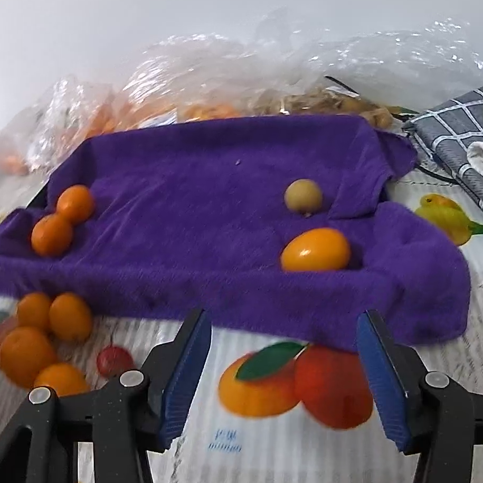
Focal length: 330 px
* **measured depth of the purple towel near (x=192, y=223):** 25.4cm
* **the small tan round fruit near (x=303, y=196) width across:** 2.8cm
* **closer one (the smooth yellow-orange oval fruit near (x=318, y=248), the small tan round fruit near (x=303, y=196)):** the smooth yellow-orange oval fruit
